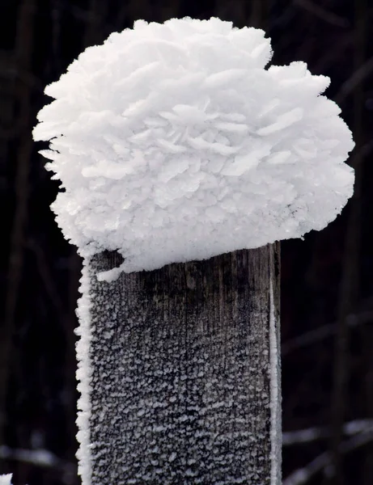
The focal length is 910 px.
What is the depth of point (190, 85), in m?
0.428
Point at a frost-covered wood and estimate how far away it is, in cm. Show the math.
Position in the image: (184, 372)
Edge pixels: (171, 482), (196, 262)
Size in the image = sqrt((196 - 171)^2 + (482 - 262)^2) = 221 px
Physical size ≈ 10.8 cm
Distance = focal length * physical size / size in the image = 910 * 10.8 / 221 = 44.5 cm
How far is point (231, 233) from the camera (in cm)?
43.3
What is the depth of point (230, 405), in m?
0.445
